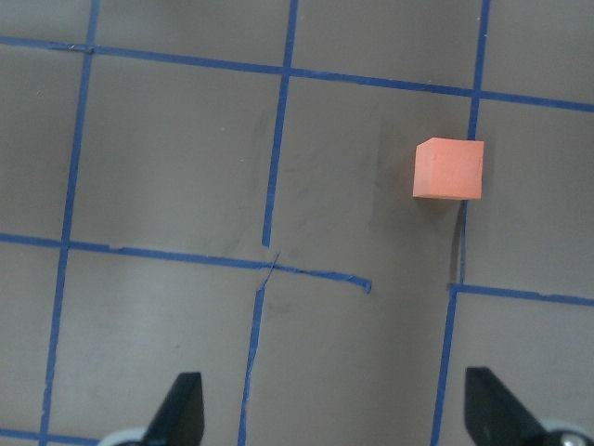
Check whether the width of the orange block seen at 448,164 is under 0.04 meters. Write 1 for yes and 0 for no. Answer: 0
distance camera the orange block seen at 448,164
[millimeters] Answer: Roughly 470 millimeters.
